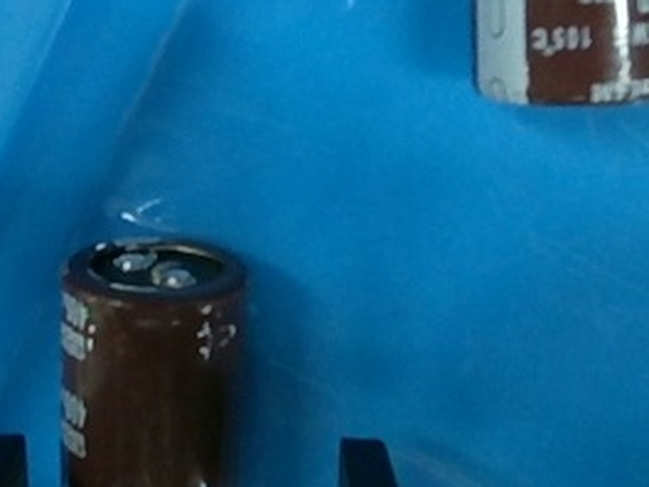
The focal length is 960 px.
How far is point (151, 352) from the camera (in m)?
0.139
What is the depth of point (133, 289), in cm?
14.1
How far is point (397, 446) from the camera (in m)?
0.167
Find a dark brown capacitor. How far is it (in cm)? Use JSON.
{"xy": [151, 308], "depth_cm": 13.8}
